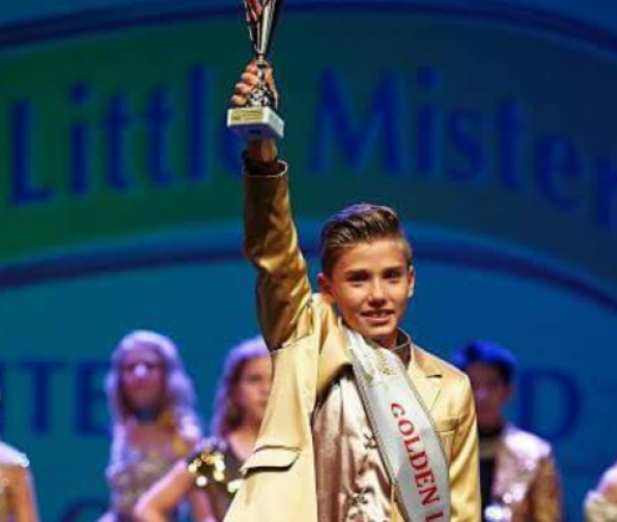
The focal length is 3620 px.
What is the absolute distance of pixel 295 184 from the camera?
14.6 m

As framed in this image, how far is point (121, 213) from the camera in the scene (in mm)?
14665

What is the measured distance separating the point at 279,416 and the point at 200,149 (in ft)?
25.6

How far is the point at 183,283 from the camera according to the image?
14.6m

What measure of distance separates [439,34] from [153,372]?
214 centimetres

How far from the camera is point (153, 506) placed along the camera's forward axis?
1249cm

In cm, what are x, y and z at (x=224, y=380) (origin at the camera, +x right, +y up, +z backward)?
(-27, -39, -1178)

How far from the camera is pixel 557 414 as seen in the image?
14.6 metres

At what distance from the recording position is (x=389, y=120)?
14.6m

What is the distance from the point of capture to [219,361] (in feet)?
47.8

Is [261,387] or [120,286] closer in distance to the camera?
[261,387]

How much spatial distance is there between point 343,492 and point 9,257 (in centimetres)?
785

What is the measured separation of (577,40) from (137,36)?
1785mm

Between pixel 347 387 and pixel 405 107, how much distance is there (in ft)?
24.9

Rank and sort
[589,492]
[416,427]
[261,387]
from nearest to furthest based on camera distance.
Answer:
[416,427] < [261,387] < [589,492]

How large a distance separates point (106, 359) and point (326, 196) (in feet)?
3.62

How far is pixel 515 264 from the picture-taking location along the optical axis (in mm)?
14633

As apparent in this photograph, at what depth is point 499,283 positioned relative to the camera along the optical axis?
14617mm

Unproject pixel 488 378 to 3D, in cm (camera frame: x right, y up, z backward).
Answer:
(61, -40, -1231)

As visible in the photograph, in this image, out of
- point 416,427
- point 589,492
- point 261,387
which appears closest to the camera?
point 416,427

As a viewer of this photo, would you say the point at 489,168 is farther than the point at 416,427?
Yes

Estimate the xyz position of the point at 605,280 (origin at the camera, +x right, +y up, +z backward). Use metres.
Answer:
(1.20, -0.08, -14.69)
